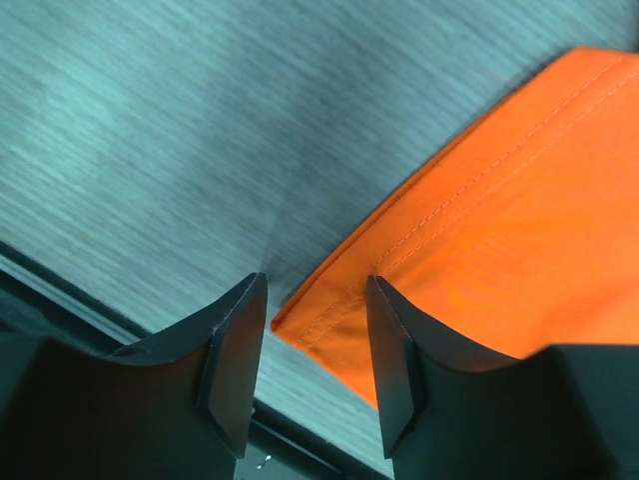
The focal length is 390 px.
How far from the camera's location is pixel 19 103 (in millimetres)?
141

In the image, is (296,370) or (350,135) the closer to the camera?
(350,135)

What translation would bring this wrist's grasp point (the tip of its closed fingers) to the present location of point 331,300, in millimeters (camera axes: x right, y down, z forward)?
(7, 5, 1)

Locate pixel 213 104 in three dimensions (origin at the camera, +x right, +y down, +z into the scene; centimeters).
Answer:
(-3.8, -4.8, 13.8)

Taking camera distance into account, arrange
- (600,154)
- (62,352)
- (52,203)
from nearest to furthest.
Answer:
(62,352)
(600,154)
(52,203)

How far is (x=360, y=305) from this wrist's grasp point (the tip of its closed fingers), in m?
0.019

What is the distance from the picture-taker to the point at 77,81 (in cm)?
13.9

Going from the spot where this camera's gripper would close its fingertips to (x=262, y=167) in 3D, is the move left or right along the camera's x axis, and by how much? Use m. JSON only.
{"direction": "left", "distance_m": 0.019}

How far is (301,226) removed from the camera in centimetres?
14.8

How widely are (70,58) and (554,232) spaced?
0.603 feet

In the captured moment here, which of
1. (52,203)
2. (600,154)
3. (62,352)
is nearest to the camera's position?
(62,352)

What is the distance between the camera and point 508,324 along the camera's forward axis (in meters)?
0.151

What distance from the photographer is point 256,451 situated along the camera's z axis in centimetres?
17.3

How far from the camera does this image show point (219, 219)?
0.487 feet

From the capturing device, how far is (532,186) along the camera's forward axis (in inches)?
5.31

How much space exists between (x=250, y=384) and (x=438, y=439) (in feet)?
0.230

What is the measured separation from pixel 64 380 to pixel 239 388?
0.070 metres

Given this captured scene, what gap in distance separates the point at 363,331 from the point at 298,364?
1.26 inches

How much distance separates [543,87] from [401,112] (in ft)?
0.151

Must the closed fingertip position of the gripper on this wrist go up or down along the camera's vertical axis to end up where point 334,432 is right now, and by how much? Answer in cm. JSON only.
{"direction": "down", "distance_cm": 6.6}

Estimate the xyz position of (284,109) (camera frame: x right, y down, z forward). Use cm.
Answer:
(-1.3, -4.6, 13.8)

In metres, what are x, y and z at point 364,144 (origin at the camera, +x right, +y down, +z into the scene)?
(0.016, -0.034, 0.139)

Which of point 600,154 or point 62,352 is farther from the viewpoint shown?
point 600,154

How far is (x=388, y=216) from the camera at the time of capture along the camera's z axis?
5.60 inches

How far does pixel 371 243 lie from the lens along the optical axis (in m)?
0.144

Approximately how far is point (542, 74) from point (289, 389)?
151 mm
